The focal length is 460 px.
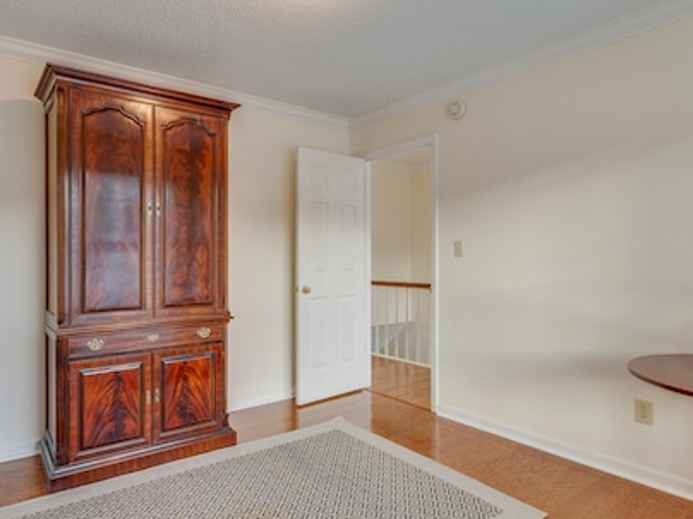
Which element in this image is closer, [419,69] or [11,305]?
[11,305]

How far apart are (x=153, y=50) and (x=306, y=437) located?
2616mm

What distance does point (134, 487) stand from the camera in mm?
2252

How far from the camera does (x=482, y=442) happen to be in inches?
119

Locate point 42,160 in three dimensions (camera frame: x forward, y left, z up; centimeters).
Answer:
(262, 185, 60)

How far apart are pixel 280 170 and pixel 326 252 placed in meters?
0.79

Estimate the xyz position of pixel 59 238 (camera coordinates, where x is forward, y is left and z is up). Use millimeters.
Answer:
(2267, 1511, 107)

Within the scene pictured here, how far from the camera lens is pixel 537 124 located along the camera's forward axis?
9.72 ft

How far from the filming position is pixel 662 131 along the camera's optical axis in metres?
2.49

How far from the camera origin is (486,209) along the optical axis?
3216 mm

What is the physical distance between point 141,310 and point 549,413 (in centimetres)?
251

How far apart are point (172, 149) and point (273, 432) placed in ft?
6.40

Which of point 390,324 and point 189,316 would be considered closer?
point 189,316

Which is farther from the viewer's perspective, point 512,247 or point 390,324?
point 390,324

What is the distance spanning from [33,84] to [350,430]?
2.96m

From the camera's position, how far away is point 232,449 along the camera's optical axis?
2740mm

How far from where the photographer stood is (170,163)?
8.57ft

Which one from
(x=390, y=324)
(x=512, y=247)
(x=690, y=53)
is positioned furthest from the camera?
(x=390, y=324)

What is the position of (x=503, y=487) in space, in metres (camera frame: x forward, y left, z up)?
(2.44, -0.80, -1.18)

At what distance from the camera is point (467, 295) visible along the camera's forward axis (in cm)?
333

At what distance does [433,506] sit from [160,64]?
9.90 ft

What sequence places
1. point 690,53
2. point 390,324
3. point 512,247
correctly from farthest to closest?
1. point 390,324
2. point 512,247
3. point 690,53

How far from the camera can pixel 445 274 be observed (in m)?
3.46
